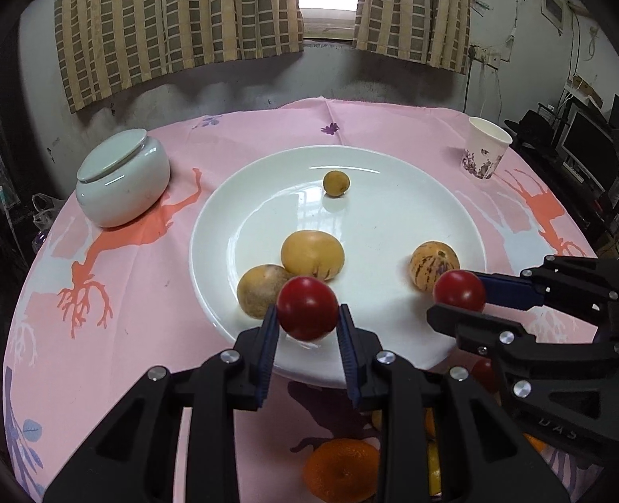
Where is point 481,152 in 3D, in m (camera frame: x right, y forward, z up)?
(0.236, 0.257, 0.135)

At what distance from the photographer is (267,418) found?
131 mm

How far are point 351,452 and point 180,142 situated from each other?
1.442 feet

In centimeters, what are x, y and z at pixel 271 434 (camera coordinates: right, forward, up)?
(-2.4, 12.4, -11.8)

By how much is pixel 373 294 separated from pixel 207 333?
5.14 inches

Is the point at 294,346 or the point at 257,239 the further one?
the point at 257,239

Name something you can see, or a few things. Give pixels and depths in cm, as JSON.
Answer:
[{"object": "white plate", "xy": [426, 186], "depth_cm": 24.3}, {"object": "paper cup", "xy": [484, 154], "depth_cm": 25.5}, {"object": "red tomato", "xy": [307, 308], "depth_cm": 10.5}, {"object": "lidded white jar", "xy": [121, 184], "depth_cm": 20.3}]

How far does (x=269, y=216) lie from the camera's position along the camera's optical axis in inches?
9.31

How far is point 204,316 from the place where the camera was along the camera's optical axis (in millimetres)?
172

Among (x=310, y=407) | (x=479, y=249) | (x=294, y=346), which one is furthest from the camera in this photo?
(x=479, y=249)

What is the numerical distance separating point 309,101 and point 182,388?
1.626ft

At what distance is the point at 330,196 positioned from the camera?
25.6 cm

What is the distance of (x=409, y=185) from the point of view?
0.25 metres

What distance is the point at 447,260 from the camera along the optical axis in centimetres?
16.2

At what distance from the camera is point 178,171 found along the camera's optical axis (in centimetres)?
28.7

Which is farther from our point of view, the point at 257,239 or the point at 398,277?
the point at 257,239

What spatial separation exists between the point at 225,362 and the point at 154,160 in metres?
0.27

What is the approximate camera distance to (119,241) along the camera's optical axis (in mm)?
222
